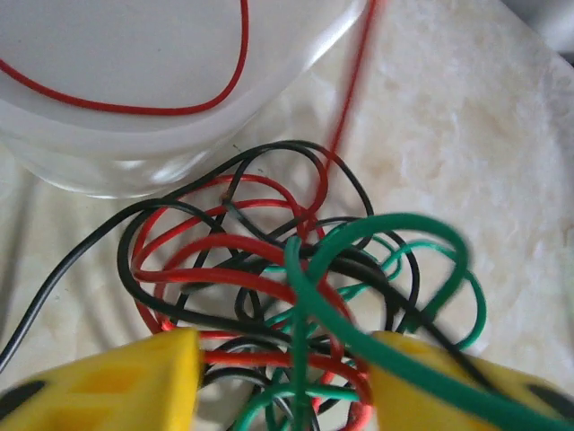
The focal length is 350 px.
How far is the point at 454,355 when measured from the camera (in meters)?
0.075

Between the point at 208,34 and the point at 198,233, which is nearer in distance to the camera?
the point at 198,233

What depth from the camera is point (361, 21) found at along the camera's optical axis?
23.9cm

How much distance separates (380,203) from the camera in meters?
0.193

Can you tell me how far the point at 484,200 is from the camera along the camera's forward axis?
0.230 m

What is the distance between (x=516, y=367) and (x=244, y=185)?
7.13 inches

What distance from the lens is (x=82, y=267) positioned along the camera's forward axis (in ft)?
0.416

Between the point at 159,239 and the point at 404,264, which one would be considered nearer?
the point at 159,239

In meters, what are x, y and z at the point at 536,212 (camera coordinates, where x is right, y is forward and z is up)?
(0.183, 0.249, 0.004)

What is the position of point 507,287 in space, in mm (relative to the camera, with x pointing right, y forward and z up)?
(138, 212, -42)

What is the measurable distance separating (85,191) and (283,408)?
0.106 m

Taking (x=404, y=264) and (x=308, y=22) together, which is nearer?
(x=404, y=264)

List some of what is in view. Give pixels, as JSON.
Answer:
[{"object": "black cable", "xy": [50, 282]}, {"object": "blurred red strand", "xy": [354, 81]}]

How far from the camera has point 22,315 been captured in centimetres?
11.5

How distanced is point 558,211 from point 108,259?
30.2 centimetres

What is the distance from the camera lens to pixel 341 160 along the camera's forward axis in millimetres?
191

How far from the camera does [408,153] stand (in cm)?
21.5

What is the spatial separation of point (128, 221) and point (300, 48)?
0.295ft
